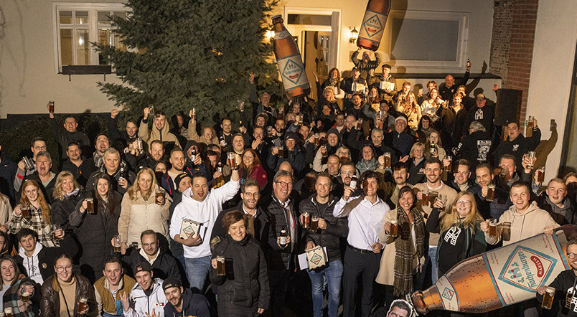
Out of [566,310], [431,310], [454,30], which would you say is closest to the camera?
[566,310]

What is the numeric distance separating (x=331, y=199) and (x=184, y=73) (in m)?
5.73

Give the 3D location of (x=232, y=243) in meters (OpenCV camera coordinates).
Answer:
(-0.49, 0.75, 5.05)

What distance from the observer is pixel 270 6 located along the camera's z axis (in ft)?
37.4

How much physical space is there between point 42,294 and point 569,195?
582 centimetres

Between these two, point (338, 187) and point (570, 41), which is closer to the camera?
point (338, 187)

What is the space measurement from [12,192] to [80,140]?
1420 mm

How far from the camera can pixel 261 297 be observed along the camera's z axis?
5160mm

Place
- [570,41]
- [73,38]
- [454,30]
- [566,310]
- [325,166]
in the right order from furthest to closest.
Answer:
[454,30], [73,38], [570,41], [325,166], [566,310]

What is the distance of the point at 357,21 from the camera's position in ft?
45.9

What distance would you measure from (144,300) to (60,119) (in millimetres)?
7456

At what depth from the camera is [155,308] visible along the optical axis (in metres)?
5.54

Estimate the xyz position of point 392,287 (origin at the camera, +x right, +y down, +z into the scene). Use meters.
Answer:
(1.08, 1.34, 5.98)

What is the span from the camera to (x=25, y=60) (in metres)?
11.8

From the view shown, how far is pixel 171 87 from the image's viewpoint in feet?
35.3

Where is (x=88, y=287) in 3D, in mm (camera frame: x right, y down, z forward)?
(-1937, 1253, 5546)

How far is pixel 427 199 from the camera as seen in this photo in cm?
620

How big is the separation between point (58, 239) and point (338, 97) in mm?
6769

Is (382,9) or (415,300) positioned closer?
(415,300)

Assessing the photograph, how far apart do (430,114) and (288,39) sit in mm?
3209

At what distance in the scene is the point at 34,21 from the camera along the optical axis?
11599 mm

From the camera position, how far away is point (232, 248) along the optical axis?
5028 millimetres

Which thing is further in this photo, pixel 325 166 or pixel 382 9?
pixel 382 9
